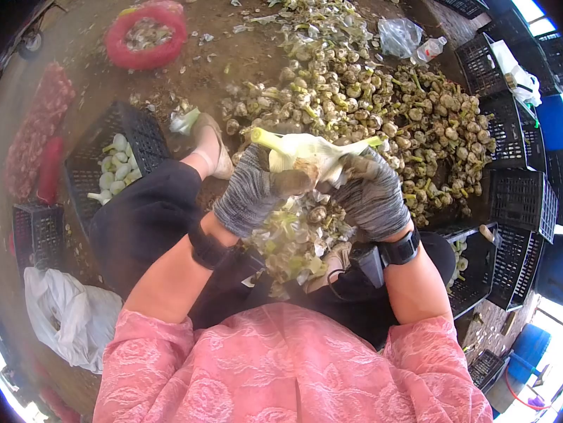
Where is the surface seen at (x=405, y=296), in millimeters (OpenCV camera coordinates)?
(172, 117, 250)

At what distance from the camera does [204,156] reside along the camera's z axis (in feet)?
1.62

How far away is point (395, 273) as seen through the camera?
9.76 inches

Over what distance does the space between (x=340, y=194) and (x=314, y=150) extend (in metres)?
0.07

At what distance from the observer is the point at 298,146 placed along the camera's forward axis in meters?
0.21

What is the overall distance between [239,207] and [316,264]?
0.38 m

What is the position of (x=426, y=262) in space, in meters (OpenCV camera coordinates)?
(0.193, 0.065, 0.237)

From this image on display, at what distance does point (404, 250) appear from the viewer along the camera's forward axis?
0.23 m

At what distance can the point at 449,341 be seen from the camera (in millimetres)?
181

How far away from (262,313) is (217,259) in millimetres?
119

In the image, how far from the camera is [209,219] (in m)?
0.24

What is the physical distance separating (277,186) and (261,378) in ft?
0.64

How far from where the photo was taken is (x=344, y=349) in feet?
0.73

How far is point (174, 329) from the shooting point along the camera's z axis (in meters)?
0.23

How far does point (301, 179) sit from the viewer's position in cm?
19.1

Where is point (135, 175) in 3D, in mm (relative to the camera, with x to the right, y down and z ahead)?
(-422, -108, 517)
